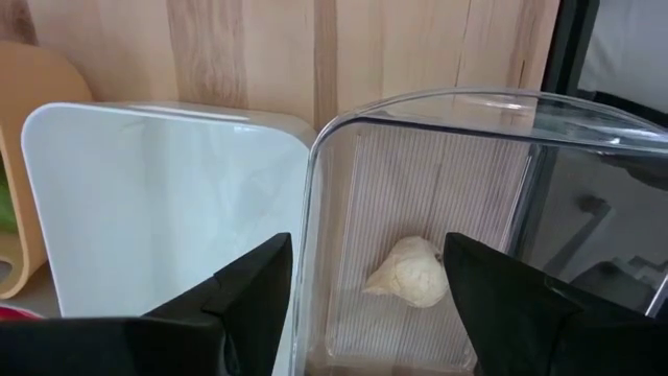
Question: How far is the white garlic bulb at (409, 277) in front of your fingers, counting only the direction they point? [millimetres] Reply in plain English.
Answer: 96mm ahead.

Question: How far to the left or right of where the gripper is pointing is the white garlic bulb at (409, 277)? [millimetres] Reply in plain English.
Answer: 38mm right, roughly.

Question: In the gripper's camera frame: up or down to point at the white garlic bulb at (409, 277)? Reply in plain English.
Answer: It has to go down to point at the white garlic bulb at (409, 277).

